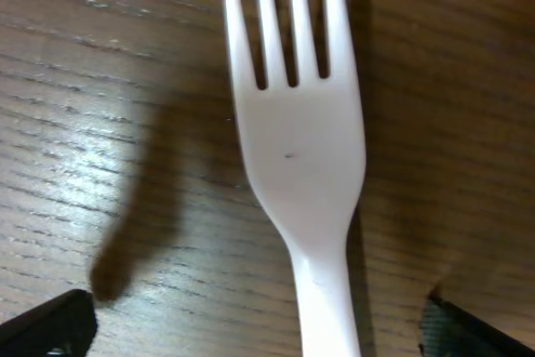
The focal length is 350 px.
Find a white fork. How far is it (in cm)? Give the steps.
Location: (299, 122)
Edges: (259, 198), (362, 186)
Size in the image = sqrt((362 - 259)^2 + (198 - 186)^2) = 104 px
Real size ≈ 2.4 cm
Distance = focal length * real size / size in the image = 350 * 2.4 / 104 = 8.1 cm
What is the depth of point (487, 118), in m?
0.073
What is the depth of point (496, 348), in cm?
6.6
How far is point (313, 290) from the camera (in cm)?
8.9
